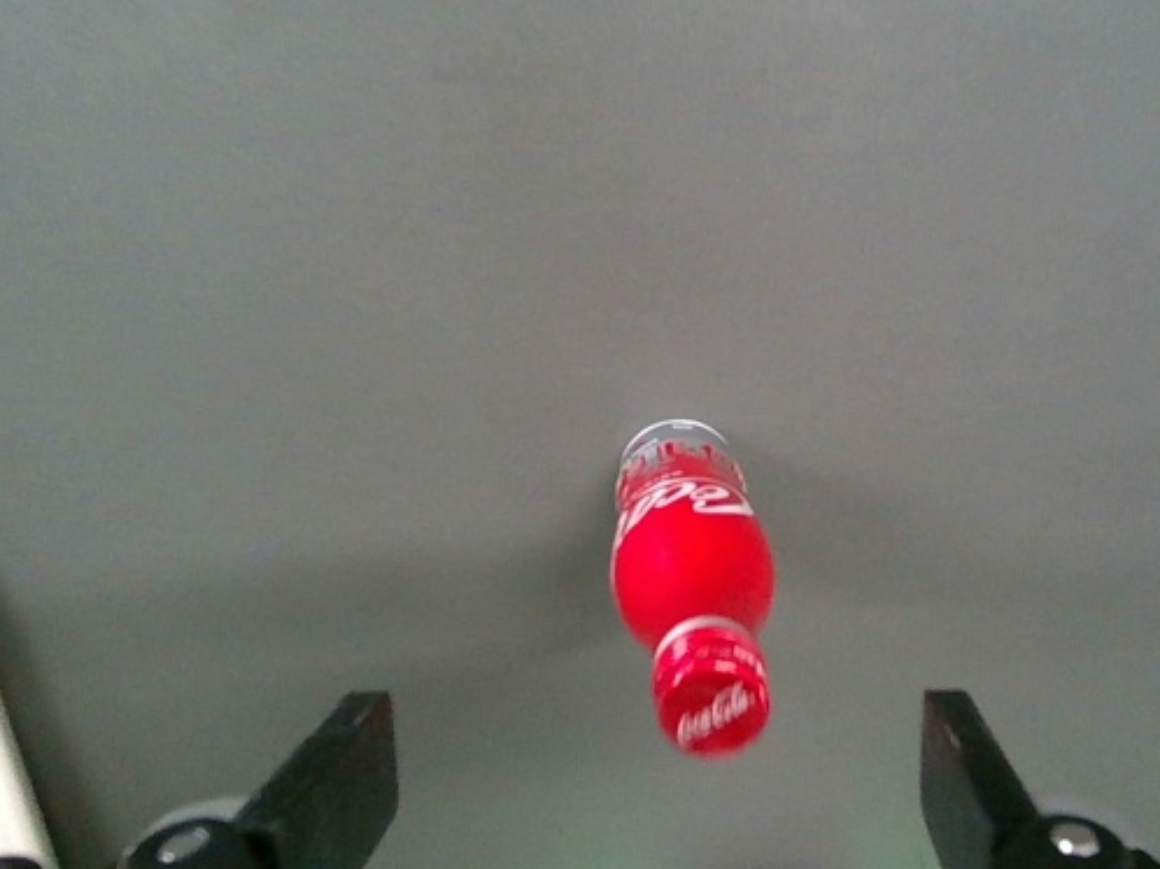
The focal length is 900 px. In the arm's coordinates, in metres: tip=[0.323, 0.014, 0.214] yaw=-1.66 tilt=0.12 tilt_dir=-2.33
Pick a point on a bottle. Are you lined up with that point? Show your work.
Bottle: at (690, 560)
Going straight down, the gripper lands at: (634, 419)
Gap right in the picture ≈ 0.014 m
Gap up in the picture ≈ -0.008 m
Picture right, in the arm's axes = (cos(yaw), sin(yaw)) = (cos(-1.66), sin(-1.66)) = (-0.089, -0.996)
Picture up, in the arm's axes = (-sin(yaw), cos(yaw)) = (0.996, -0.089)
Move = gap right × picture right + gap up × picture up = 0.014 × (-0.089, -0.996) + (-0.008) × (0.996, -0.089) = (-0.009, -0.013) m
Goal = tip + move = (0.323, 0.014) + (-0.009, -0.013) = (0.314, 0.001) m
Length of the move = √((-0.009)² + (-0.013)²) = 0.016 m
Lined up (within 0.02 m)? 0.016 < 0.02, so yes
